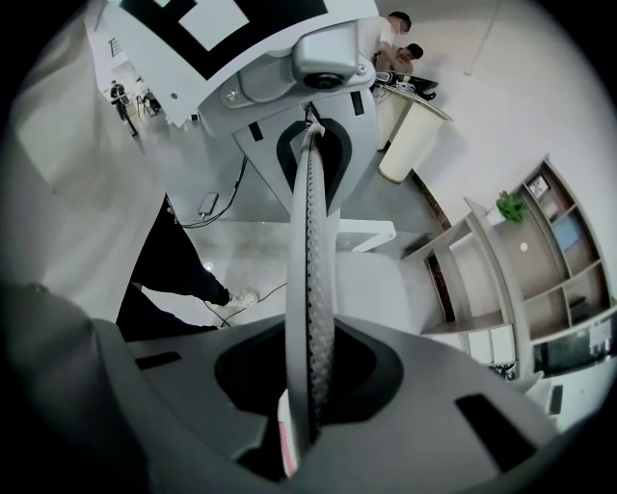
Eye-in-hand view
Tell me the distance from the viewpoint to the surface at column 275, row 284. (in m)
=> About 0.862m.
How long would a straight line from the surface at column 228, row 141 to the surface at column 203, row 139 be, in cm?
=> Approximately 34.8cm.
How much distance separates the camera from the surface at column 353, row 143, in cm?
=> 8.2cm or so.
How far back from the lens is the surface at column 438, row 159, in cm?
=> 102.8cm or so.
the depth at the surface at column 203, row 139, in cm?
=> Around 109.0cm.
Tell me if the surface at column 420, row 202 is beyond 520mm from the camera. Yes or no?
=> Yes
